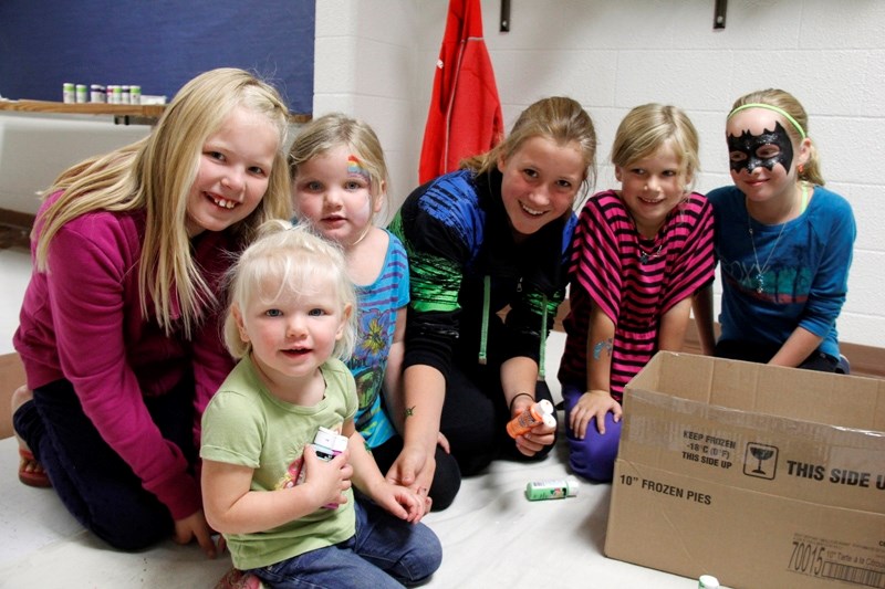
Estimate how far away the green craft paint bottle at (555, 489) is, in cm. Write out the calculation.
Edge pixels: (525, 492), (579, 486)
Physical size ~ 11.0 cm
Size in the image = sqrt((579 - 525)**2 + (492 - 486)**2) = 54 px
Focal length ~ 740 px
Distance = focal length * physical size / size in the image = 740 * 11.0 / 54 = 150.7 cm
